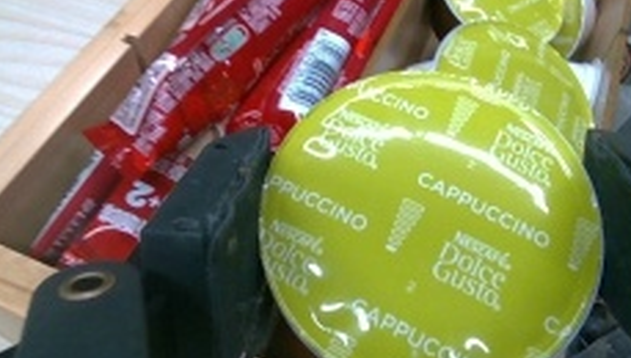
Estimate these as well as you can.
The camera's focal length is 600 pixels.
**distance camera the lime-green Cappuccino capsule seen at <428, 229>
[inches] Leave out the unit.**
3.0

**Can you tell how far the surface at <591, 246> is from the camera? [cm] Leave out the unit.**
7.6

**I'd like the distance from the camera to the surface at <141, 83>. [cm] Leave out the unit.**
16.2

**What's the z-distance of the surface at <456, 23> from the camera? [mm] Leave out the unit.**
208

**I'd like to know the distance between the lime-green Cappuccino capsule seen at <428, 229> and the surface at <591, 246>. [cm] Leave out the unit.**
2.2

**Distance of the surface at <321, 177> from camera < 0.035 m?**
No

